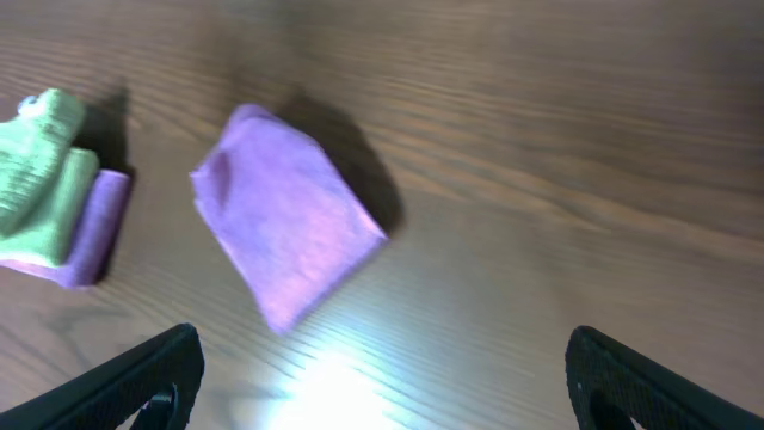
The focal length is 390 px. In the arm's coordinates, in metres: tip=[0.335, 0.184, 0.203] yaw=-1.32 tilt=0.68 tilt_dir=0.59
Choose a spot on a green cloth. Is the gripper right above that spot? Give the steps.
Green cloth: at (36, 245)
Spot straight below the gripper: (451, 315)
Gap right in the picture ≈ -0.357 m
Gap up in the picture ≈ 0.055 m
Picture right, in the arm's axes = (cos(yaw), sin(yaw)) = (cos(-1.32), sin(-1.32)) = (0.248, -0.969)
Picture up, in the arm's axes = (-sin(yaw), cos(yaw)) = (0.969, 0.248)
Move = gap right · picture right + gap up · picture up = -0.357 · (0.248, -0.969) + 0.055 · (0.969, 0.248) = (-0.035, 0.360) m
Target = tip + move = (0.335, 0.184) + (-0.035, 0.360) = (0.300, 0.544) m
Length of the move = √((-0.035)² + 0.360²) = 0.362 m
Lined up (within 0.02 m)? 0.362 ≥ 0.02, so no
